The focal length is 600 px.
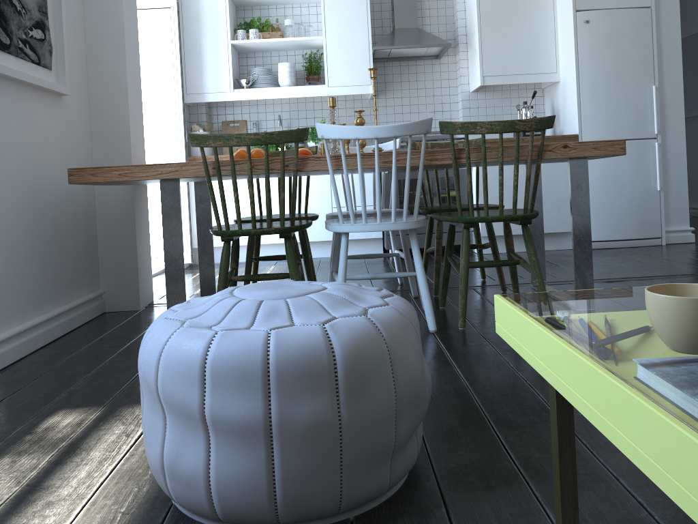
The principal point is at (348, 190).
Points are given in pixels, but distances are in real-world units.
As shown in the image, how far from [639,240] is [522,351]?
4171 millimetres

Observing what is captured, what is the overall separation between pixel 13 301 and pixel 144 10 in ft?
45.1

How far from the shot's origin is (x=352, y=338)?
106 cm

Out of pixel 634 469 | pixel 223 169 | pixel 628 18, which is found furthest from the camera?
pixel 628 18

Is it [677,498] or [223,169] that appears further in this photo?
[223,169]

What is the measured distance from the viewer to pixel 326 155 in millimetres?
2345

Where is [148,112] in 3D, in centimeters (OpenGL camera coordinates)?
(-454, 175, -1358)

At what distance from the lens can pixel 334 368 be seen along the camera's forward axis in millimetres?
1032

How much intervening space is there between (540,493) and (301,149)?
7.08 feet

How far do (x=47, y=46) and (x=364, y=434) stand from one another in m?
2.36

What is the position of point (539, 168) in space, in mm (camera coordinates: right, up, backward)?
(761, 86, -2399)

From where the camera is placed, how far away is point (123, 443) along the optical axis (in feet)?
4.78

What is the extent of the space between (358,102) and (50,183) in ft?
10.4

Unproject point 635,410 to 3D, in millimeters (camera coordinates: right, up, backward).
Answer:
(254, -195, -532)

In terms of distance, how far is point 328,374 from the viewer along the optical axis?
40.3 inches

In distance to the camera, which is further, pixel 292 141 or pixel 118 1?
pixel 118 1

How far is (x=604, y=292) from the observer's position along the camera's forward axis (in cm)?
441

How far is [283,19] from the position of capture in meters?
5.34

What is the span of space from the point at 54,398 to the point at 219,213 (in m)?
3.08

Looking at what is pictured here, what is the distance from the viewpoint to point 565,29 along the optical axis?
470 cm

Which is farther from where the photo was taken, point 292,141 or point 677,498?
point 292,141

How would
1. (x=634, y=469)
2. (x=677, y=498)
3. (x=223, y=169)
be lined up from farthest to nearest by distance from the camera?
(x=223, y=169)
(x=634, y=469)
(x=677, y=498)

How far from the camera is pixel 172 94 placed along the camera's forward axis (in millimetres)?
13115
